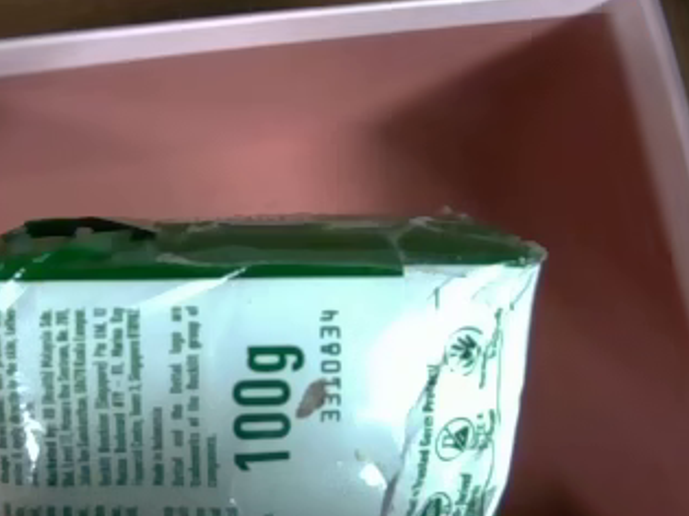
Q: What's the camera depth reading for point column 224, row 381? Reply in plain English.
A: In this image, the depth of point column 224, row 381 is roughly 6 cm.
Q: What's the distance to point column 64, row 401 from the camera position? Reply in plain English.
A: In this image, the depth of point column 64, row 401 is roughly 6 cm.
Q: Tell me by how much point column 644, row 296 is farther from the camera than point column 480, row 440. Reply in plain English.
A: The camera's distance to point column 644, row 296 is greater than its distance to point column 480, row 440 by 14 cm.
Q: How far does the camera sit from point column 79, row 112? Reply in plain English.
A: From where the picture was taken, point column 79, row 112 is about 18 cm away.
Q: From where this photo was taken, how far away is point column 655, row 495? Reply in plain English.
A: From the lens, point column 655, row 495 is about 22 cm away.
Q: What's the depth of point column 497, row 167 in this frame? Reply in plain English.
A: Relative to the camera, point column 497, row 167 sits at a depth of 27 cm.
